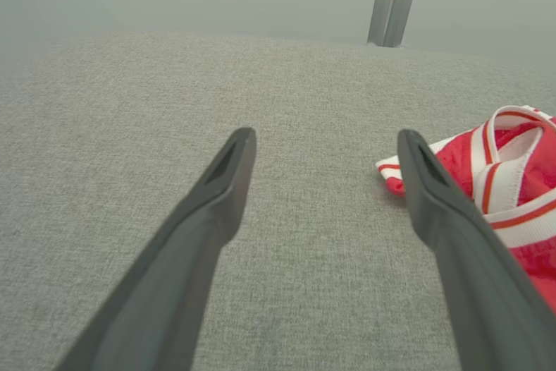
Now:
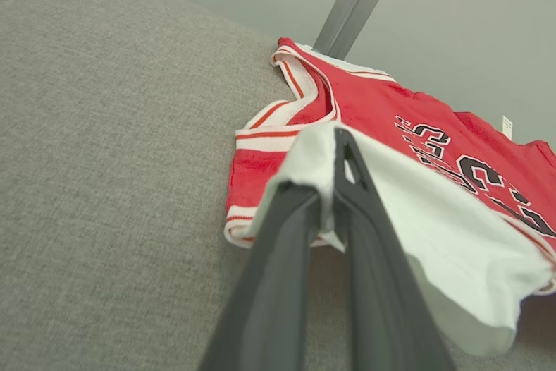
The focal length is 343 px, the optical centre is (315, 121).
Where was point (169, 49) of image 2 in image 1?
[246, 81]
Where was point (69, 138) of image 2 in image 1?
[193, 177]
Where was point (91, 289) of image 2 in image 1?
[250, 297]
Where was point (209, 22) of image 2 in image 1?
[271, 47]
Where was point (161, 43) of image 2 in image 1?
[238, 77]
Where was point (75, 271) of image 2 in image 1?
[232, 284]
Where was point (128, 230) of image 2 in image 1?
[264, 242]
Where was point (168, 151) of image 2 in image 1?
[275, 168]
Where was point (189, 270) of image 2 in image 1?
[326, 266]
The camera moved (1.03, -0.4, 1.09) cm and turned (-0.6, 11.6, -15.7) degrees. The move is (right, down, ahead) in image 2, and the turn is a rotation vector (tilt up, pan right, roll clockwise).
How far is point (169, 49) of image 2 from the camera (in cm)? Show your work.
In image 1: (246, 81)
Lens distortion: small
With the camera's turn undone = (246, 81) rotated by (0.6, -11.6, 15.7) degrees = (186, 47)
Shift in x = 186 - 169 = 17 px
Pixels from centre = 186 - 315 = -129 px
Depth = (focal length * move right - pixels from centre * move ahead) / shift = (343 * 1.03 - (-129) * 1.09) / 17 = (353.29 - (-140.61)) / 17 = 493.9 / 17 = 29.1 cm
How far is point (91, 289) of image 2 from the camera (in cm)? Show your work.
In image 1: (250, 297)
Lens distortion: too large to triangulate
Depth by eye ~ 14.1 cm
